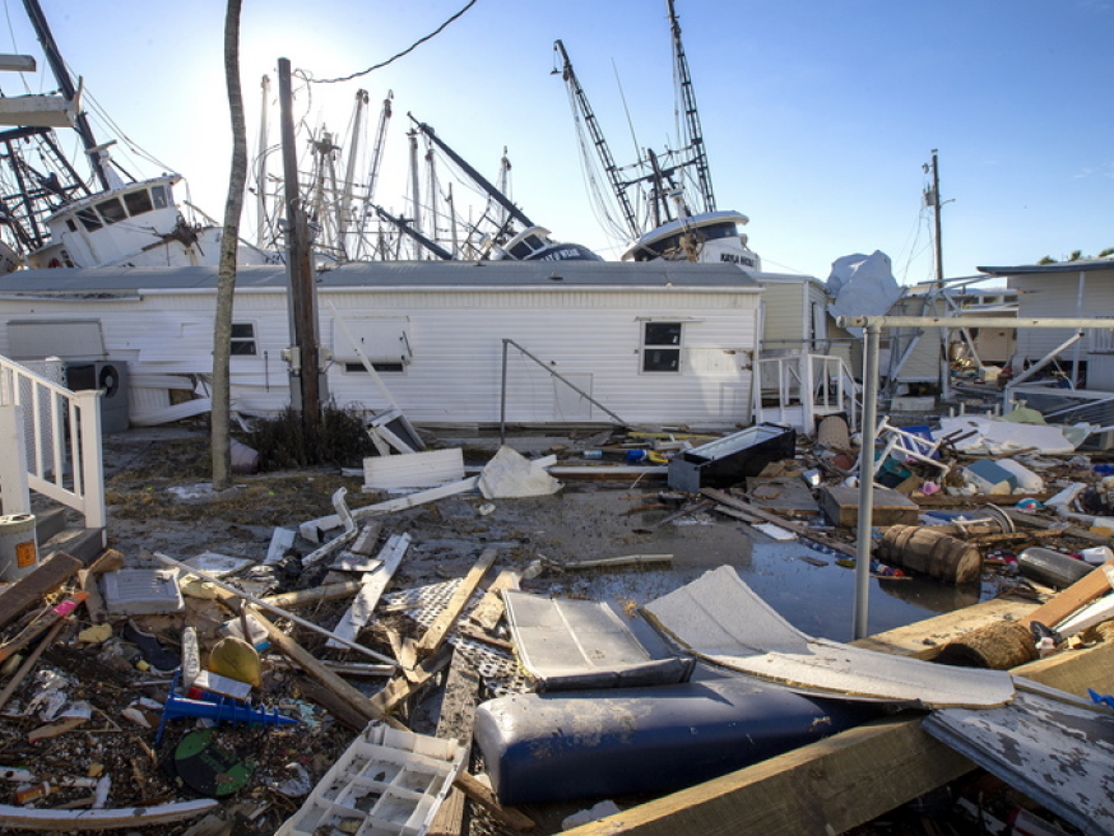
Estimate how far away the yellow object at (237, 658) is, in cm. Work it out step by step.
Endpoints: (208, 654), (261, 672)
Actual size ≈ 26.0 cm
Apparent size = √((261 − 208)² + (672 − 654)²) = 56 px
Focal length ≈ 660 px
Depth = focal length × actual size / apparent size = 660 × 26.0 / 56 = 306.4 cm
